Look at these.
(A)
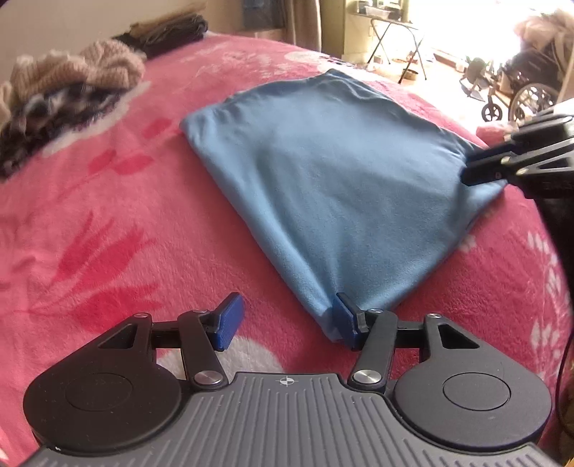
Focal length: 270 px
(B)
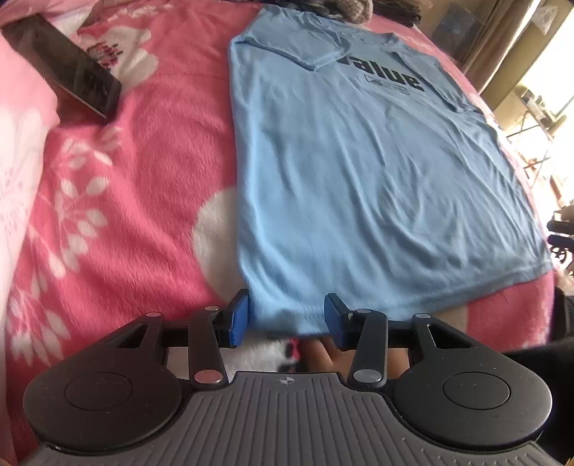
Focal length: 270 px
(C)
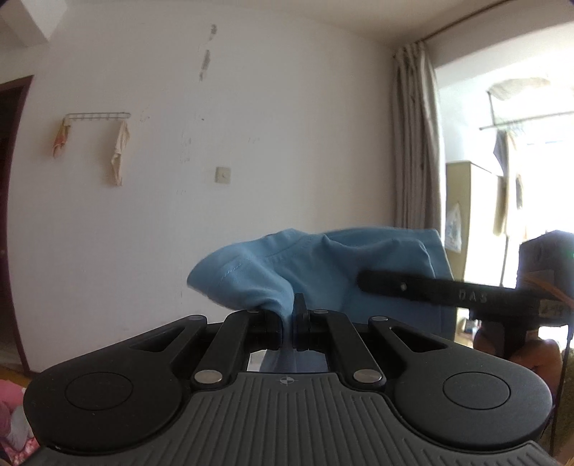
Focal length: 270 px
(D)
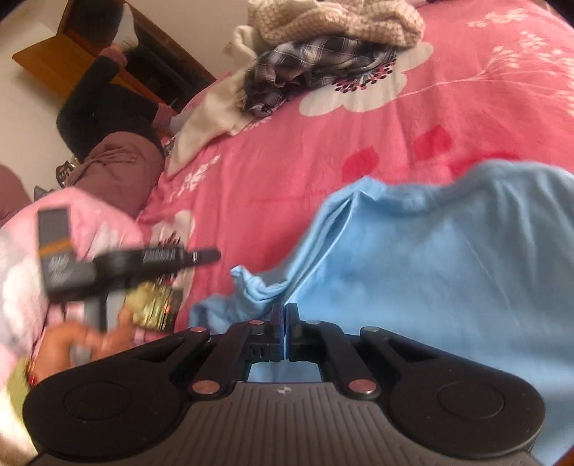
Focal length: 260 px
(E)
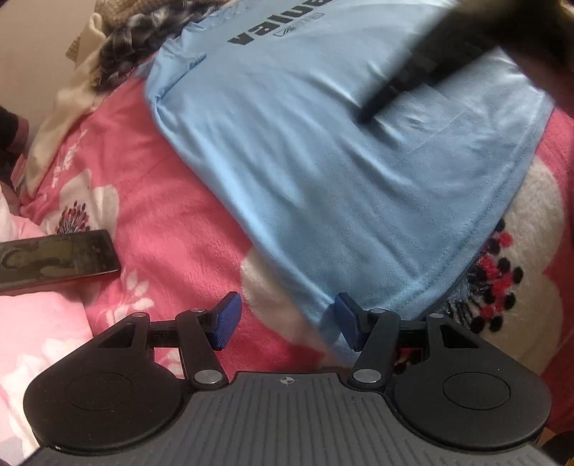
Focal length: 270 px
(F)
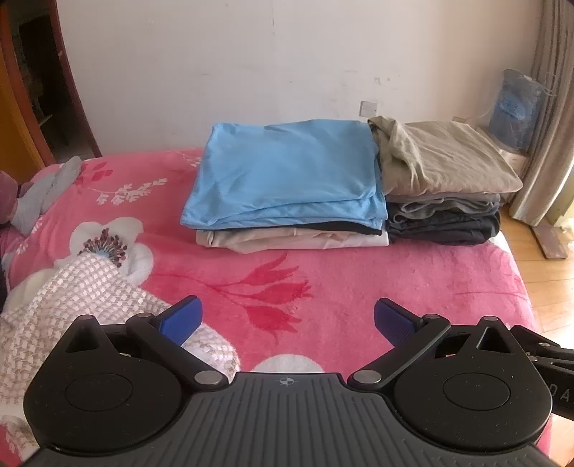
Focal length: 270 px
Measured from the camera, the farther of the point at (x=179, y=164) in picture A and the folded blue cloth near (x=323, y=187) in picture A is the point at (x=179, y=164) in picture A.
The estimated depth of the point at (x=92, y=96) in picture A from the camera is 32cm.
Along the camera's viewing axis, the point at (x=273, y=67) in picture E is 24cm out.
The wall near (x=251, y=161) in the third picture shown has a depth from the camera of 122cm.
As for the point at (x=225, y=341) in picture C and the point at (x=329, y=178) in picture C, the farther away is the point at (x=329, y=178) in picture C.
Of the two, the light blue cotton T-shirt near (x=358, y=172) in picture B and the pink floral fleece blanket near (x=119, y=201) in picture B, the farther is the light blue cotton T-shirt.
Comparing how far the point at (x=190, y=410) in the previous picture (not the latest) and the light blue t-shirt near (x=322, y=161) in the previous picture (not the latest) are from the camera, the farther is the light blue t-shirt near (x=322, y=161) in the previous picture (not the latest).
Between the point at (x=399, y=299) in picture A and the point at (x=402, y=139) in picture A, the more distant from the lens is the point at (x=402, y=139) in picture A.
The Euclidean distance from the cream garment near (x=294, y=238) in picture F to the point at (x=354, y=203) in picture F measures 10cm.
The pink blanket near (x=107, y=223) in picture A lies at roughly 19cm from the camera.
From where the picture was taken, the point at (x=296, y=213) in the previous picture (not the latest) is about 18cm away.
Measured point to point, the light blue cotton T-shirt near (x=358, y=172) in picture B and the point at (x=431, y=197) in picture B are 8cm apart.
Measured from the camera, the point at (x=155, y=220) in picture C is 112cm away.
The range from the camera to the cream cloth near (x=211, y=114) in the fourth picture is 49cm.
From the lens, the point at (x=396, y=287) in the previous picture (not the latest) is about 15cm away.
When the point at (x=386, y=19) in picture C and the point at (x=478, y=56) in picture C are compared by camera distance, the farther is the point at (x=386, y=19) in picture C.
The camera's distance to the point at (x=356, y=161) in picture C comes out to 137cm.
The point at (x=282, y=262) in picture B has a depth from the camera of 17cm.
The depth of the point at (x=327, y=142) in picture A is 22cm.
